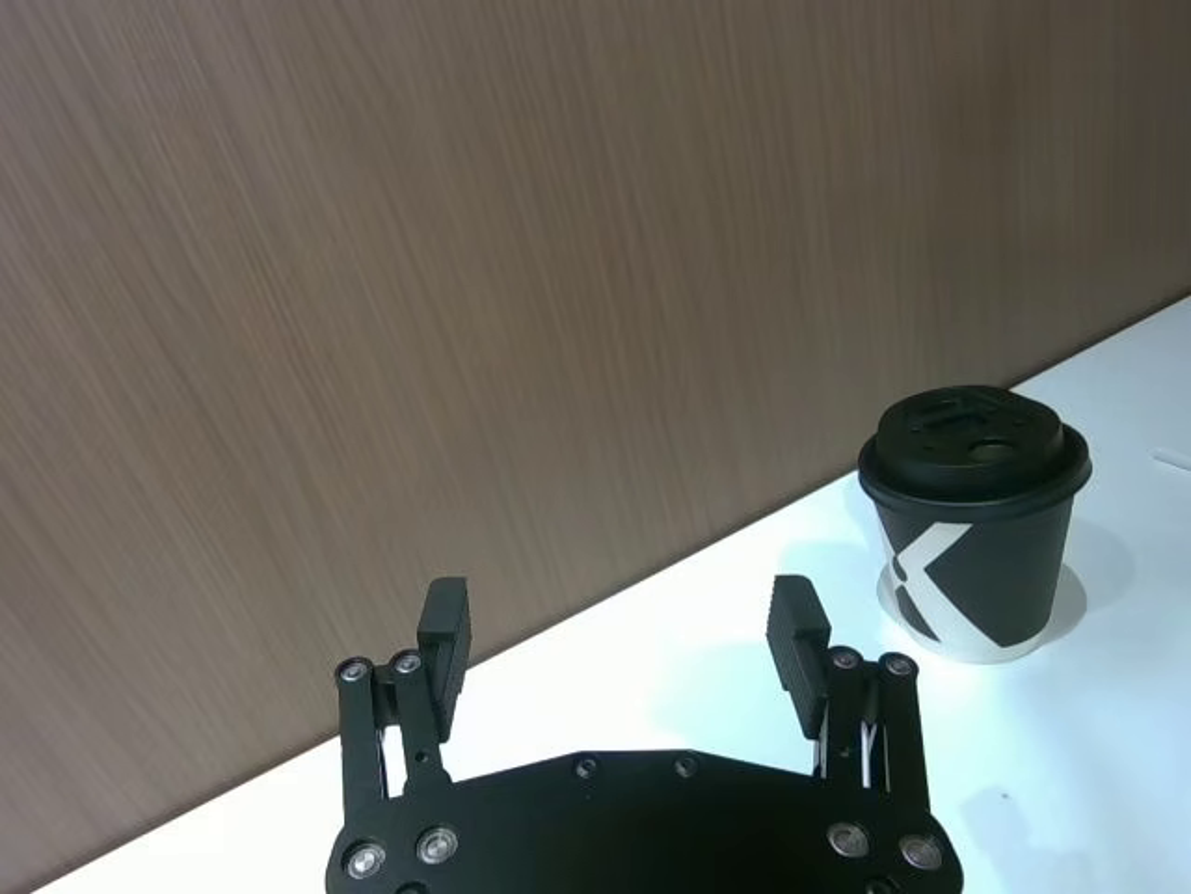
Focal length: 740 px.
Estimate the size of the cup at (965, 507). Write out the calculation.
True size: about 12.3 cm
Edges: (932, 649), (993, 388)
Size in pixels = sqrt((993 - 932)^2 + (649 - 388)^2) = 268 px
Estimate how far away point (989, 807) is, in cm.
27.3
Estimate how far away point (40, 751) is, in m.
0.345
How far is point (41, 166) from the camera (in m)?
0.282
